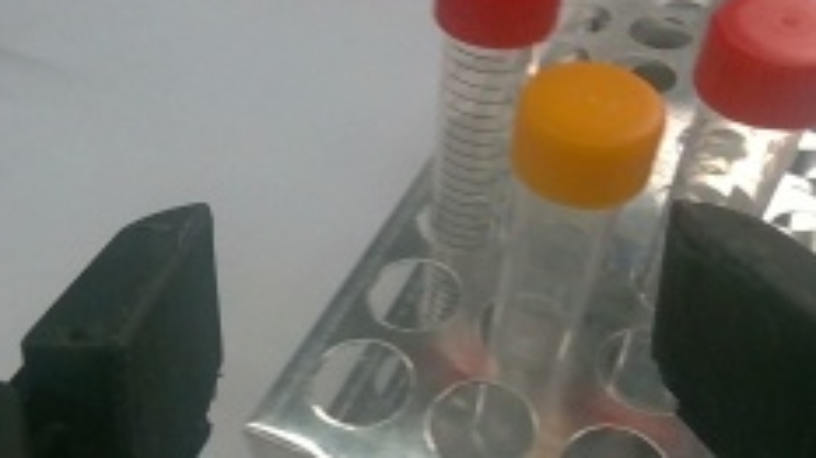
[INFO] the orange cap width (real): 19 millimetres
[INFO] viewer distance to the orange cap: 101 millimetres
